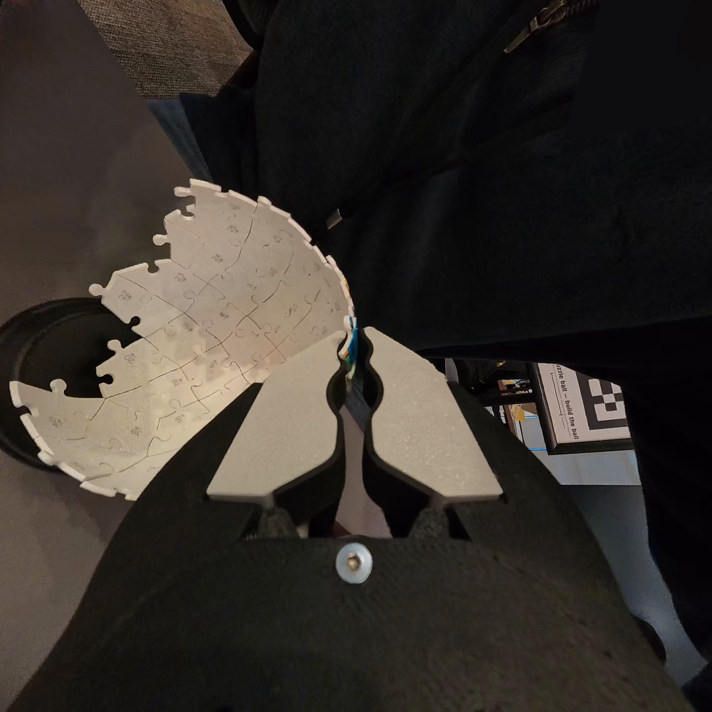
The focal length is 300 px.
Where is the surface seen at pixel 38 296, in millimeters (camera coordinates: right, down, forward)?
(-150, -28, 140)

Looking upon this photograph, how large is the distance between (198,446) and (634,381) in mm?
293

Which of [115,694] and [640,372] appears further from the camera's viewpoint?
[640,372]

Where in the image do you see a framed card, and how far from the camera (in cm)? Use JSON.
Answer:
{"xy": [589, 408], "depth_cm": 66.0}

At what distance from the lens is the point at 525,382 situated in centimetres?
109.7

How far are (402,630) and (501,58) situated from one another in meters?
0.252

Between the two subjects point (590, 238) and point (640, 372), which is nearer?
point (590, 238)

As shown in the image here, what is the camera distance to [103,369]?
5.84 inches

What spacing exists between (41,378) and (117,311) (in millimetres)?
43

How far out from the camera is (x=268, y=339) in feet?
0.635

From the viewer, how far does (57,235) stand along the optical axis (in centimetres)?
15.1

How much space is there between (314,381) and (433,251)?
175 millimetres

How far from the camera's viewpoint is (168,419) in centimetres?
16.3

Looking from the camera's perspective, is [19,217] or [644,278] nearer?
[19,217]

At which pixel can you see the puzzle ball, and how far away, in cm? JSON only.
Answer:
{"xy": [216, 327], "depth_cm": 18.8}

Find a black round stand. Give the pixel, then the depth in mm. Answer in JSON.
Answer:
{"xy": [46, 358], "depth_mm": 131}

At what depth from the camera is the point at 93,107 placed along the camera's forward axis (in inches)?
7.00

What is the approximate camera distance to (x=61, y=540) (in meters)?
0.133

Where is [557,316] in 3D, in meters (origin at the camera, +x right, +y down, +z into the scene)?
(0.138, -0.027, 0.205)

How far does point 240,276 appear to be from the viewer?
17.2cm
